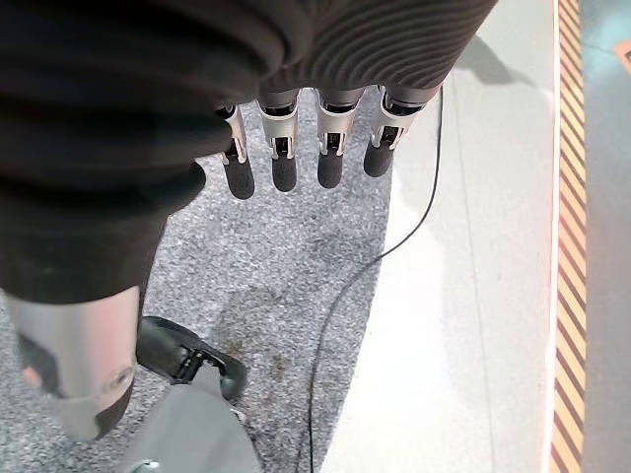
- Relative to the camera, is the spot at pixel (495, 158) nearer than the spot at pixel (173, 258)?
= No
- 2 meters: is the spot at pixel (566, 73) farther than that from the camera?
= No
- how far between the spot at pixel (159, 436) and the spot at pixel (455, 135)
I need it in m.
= 0.799
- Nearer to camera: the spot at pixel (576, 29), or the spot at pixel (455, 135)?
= spot at pixel (455, 135)
